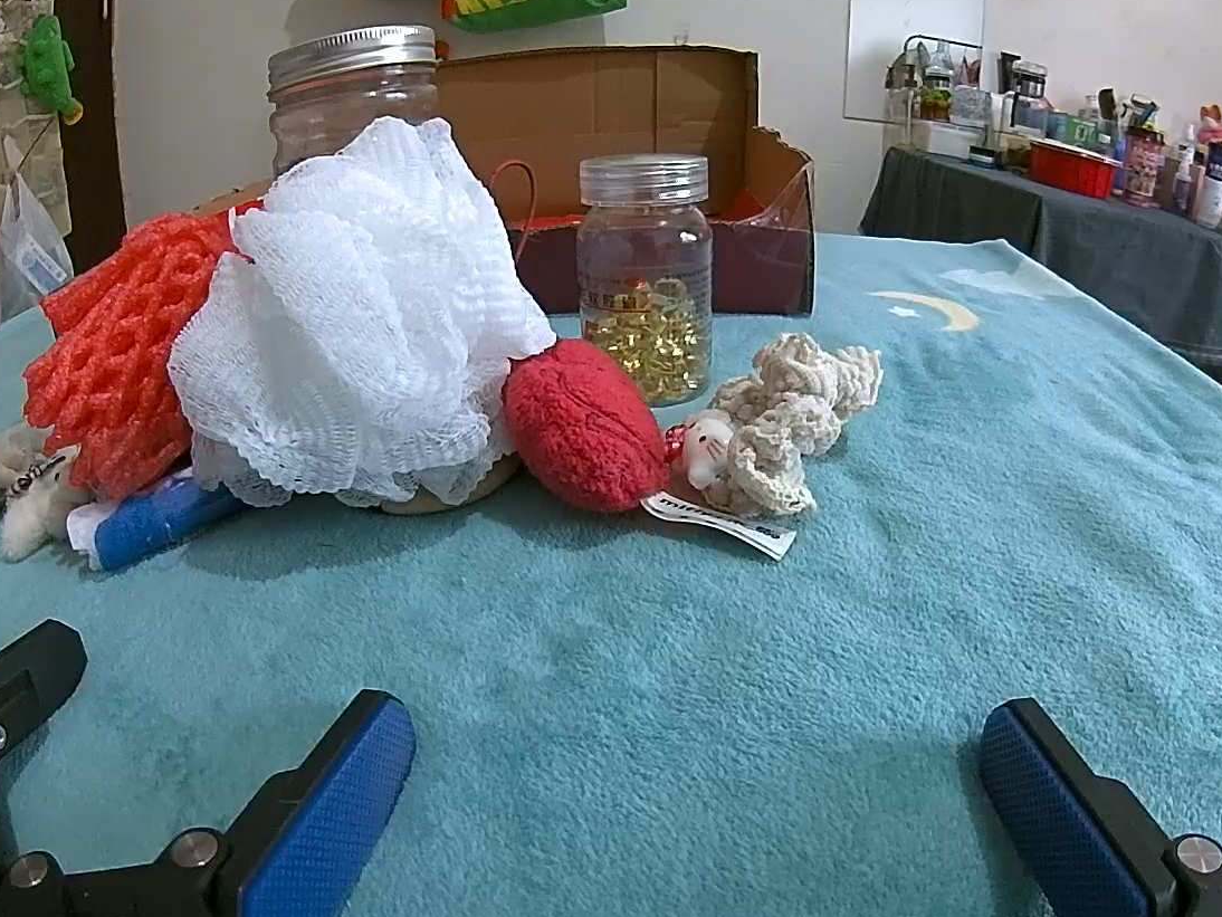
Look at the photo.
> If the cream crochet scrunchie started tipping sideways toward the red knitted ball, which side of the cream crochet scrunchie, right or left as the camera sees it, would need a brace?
left
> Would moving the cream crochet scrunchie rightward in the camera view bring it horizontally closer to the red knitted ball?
no
